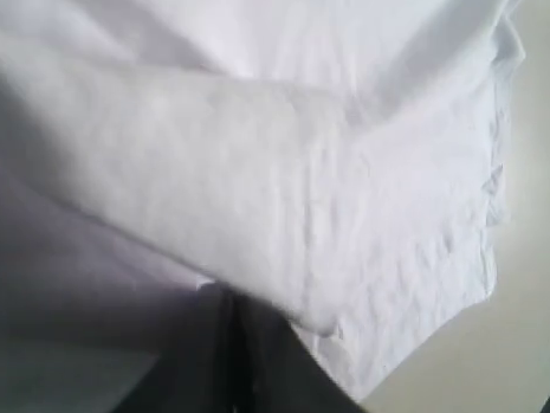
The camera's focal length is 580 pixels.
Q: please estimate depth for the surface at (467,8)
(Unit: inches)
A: 13.9 in
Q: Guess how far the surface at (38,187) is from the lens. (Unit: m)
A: 0.128 m
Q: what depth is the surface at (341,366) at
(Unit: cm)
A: 27.4 cm
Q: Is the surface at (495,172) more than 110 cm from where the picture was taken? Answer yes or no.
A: no
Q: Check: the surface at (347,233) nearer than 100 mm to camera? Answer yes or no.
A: no
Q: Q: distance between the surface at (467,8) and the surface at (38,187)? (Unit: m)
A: 0.304 m
